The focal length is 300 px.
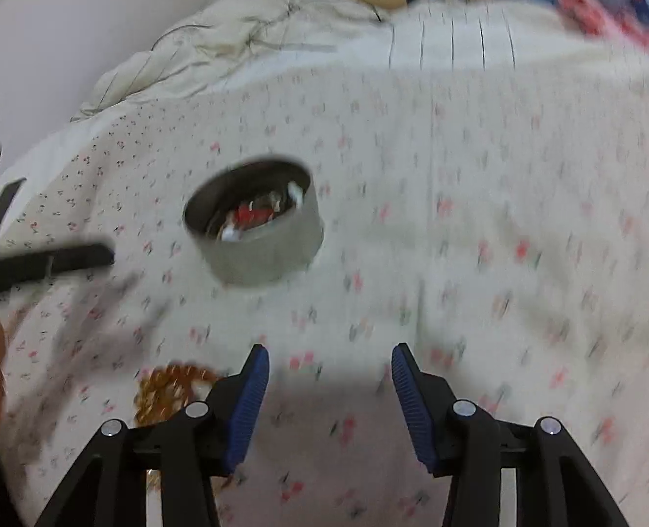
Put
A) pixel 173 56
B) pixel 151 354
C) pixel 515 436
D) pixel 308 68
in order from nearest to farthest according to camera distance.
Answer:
pixel 515 436 → pixel 151 354 → pixel 308 68 → pixel 173 56

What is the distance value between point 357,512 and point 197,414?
0.299ft

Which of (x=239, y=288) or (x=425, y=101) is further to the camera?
(x=425, y=101)

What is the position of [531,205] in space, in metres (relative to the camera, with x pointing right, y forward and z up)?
(0.144, 0.171, 0.042)

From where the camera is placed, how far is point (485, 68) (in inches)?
12.71

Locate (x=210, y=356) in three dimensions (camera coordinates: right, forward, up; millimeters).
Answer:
(-73, 176, -58)

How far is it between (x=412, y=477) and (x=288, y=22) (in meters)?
0.88

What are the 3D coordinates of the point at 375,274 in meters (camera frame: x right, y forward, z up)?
(0.030, 0.178, -0.006)

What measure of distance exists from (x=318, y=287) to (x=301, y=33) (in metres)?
0.71

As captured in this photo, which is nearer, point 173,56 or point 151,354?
point 151,354

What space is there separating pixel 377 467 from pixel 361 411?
31 mm

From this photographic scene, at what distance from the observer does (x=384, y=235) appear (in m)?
0.20

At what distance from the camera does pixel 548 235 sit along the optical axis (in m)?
0.15

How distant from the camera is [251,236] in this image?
174 millimetres

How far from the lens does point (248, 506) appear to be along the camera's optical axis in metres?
0.12

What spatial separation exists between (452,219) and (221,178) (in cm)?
18.1

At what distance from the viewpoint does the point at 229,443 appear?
66mm

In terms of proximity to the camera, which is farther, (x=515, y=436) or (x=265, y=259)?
(x=265, y=259)

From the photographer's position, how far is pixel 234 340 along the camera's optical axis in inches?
6.99

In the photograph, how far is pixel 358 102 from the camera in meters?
0.34

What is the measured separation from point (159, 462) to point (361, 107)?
0.37 meters

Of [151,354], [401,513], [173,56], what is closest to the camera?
[401,513]

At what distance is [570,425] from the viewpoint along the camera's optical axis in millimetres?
95
